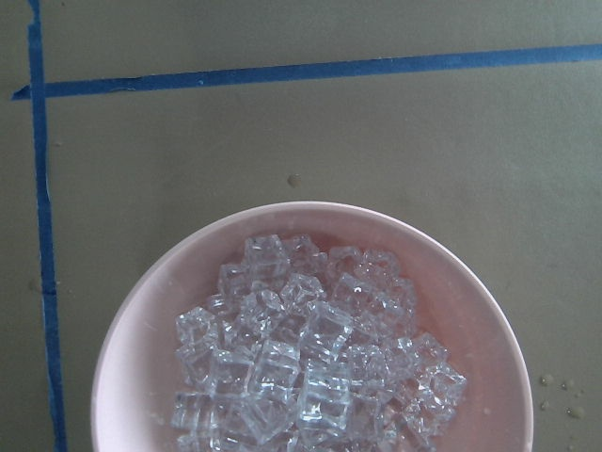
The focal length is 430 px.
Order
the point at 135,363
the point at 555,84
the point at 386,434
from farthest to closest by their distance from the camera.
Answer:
the point at 555,84, the point at 386,434, the point at 135,363

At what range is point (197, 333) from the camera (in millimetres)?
258

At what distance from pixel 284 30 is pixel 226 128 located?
0.077 meters

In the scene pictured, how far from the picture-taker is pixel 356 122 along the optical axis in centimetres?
29.3

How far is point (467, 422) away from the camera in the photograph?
249 mm

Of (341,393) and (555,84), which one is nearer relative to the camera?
(341,393)

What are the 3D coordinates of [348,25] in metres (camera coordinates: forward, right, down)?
(0.292, 0.031, -0.133)

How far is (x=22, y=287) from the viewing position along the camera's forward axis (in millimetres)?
302

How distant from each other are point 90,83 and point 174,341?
18.4 centimetres

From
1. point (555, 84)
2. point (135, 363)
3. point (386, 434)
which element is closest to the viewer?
point (135, 363)

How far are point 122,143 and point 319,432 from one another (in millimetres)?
225

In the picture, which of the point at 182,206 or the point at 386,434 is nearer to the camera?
the point at 386,434

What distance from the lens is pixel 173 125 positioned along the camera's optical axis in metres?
0.297

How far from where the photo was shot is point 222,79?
0.295 meters

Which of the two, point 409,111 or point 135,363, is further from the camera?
point 409,111

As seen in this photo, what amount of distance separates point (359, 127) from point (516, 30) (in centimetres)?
12.2

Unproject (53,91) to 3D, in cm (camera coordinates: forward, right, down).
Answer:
(29.8, -17.1, -9.1)

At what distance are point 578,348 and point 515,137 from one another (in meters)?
0.150

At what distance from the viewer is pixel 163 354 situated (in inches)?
9.92

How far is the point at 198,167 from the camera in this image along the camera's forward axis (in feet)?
0.974

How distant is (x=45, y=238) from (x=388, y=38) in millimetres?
272

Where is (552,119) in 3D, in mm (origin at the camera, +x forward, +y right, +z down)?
(290, 167, -70)

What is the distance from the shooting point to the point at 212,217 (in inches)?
11.73
